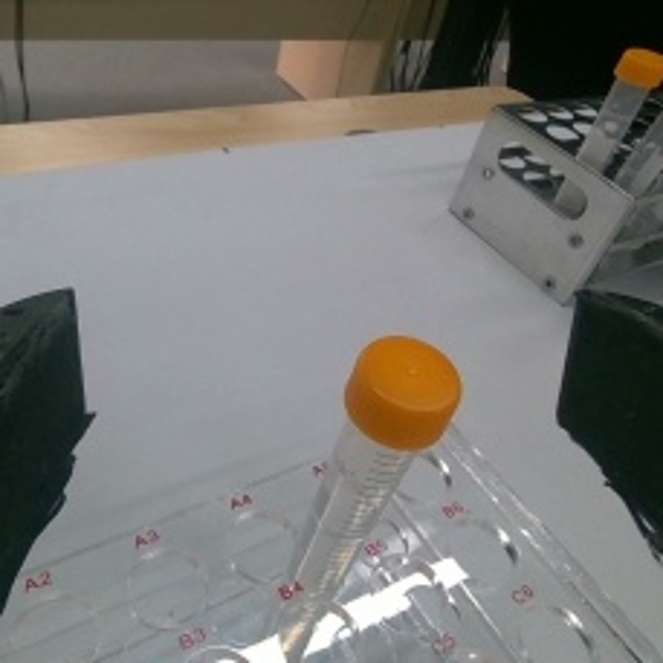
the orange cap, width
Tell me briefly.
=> Edge to edge, the orange cap spans 2.1 centimetres.
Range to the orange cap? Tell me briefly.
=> In this image, the depth of the orange cap is roughly 11.6 centimetres.
